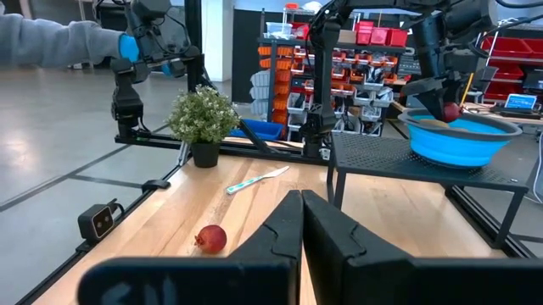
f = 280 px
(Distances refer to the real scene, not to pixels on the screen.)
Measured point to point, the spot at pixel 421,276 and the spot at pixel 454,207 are 749 millimetres apart.
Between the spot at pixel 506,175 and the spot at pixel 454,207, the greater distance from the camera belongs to the spot at pixel 454,207.
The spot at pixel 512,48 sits 3725 millimetres from the camera.
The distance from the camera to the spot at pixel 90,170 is 2476 millimetres.
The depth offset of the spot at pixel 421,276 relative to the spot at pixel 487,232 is -517 millimetres.
